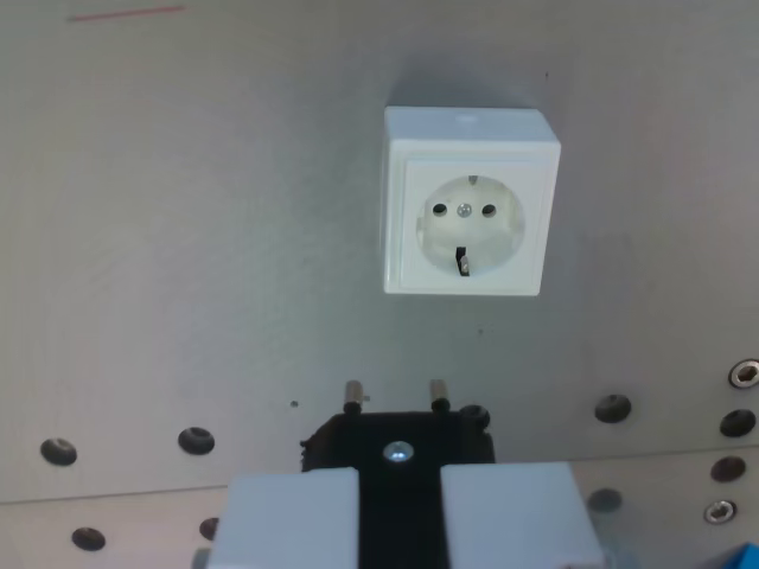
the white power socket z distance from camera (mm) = 257
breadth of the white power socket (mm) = 58
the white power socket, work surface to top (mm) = 57
